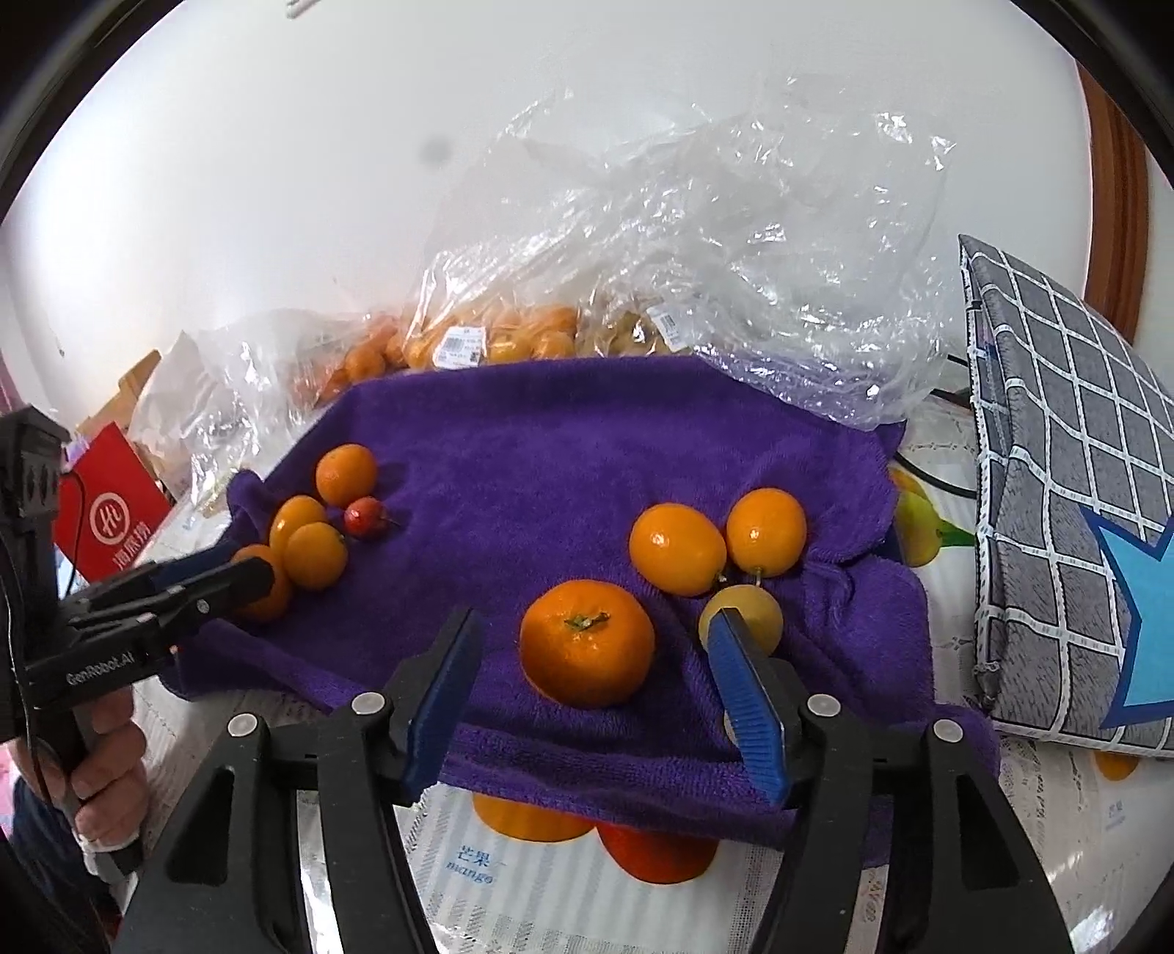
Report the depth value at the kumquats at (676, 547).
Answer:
about 15.5 centimeters
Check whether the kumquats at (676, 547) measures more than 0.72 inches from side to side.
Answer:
yes
